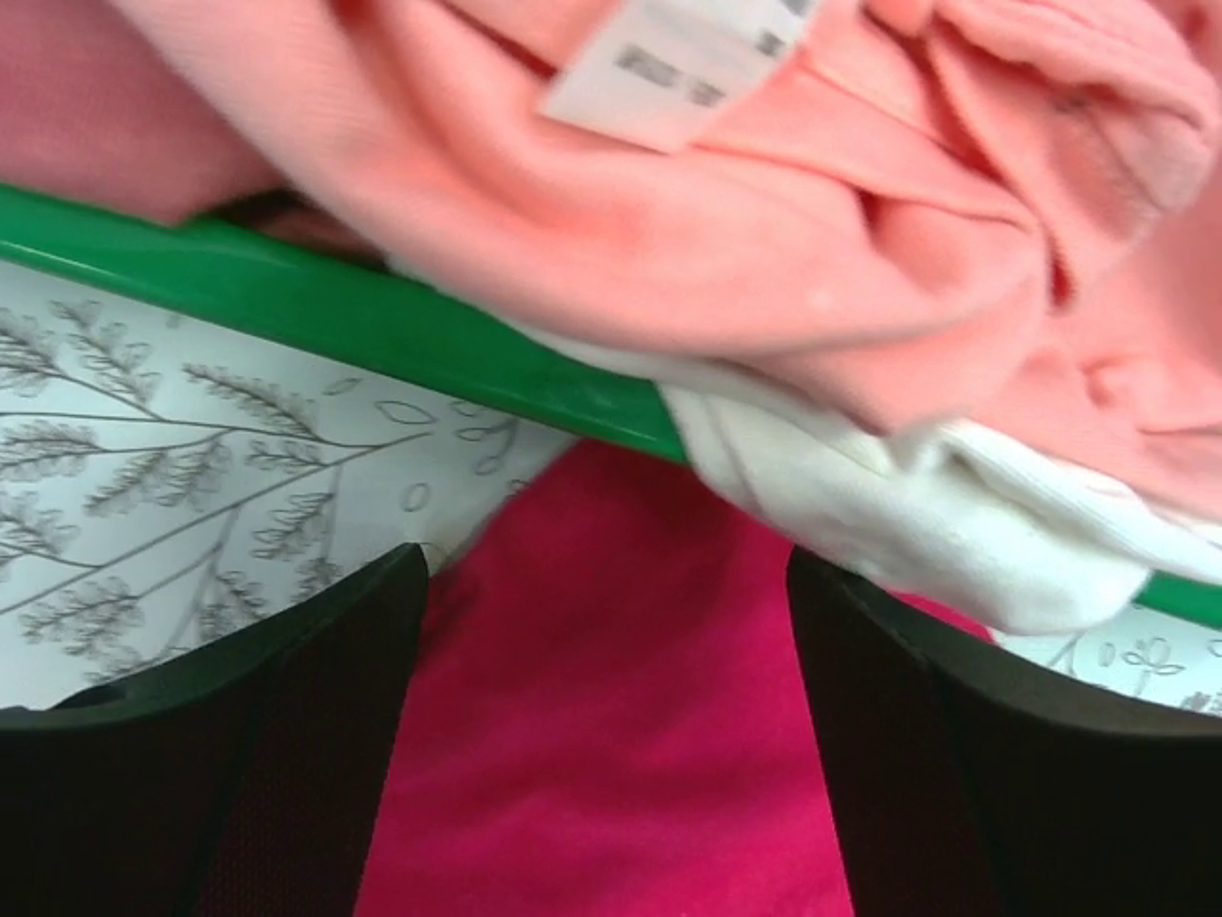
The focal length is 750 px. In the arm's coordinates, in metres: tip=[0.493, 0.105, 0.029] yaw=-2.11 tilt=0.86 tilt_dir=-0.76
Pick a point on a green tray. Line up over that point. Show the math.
Green tray: at (214, 272)
Spot straight below the gripper: (591, 554)
Error right in the image ≈ -0.058 m
Error up in the image ≈ 0.044 m
Image right, in the arm's axes = (cos(yaw), sin(yaw)) = (cos(-2.11), sin(-2.11)) = (-0.513, -0.858)
Image up, in the arm's axes = (-sin(yaw), cos(yaw)) = (0.858, -0.513)
Move = error right × image right + error up × image up = -0.058 × (-0.513, -0.858) + 0.044 × (0.858, -0.513) = (0.068, 0.027) m
Target = tip + move = (0.493, 0.105) + (0.068, 0.027) = (0.561, 0.132) m
Distance to move = √(0.068² + 0.027²) = 0.073 m
Already lined up (within 0.02 m)? 0.073 ≥ 0.02, so no
